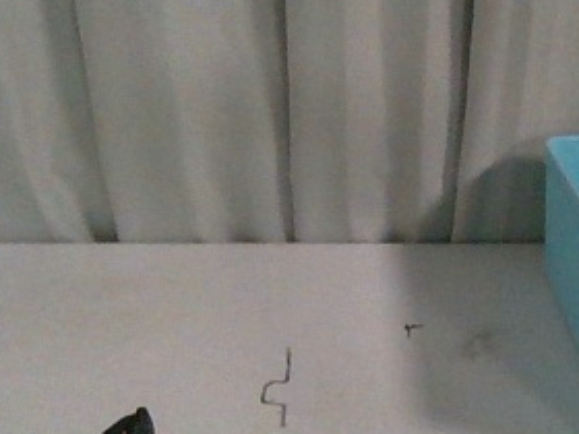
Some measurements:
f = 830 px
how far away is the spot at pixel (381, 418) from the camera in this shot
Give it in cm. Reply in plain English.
Estimated at 47.1 centimeters.
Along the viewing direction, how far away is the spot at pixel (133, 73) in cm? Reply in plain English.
Around 57.4 centimeters.
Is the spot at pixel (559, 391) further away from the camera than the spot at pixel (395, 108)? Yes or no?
No.
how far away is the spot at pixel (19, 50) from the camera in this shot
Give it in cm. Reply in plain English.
Roughly 57.8 centimeters.
